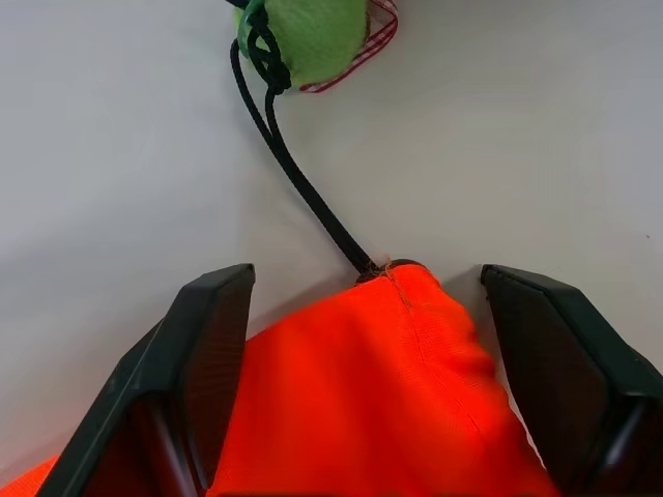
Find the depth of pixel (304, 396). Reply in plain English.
Close to 92 millimeters.

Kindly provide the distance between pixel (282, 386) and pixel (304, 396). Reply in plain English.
That's roughly 6 millimeters.

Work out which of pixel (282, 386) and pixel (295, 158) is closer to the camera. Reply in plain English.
Pixel (282, 386) is closer.

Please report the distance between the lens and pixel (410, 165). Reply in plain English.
Estimated at 112 millimeters.

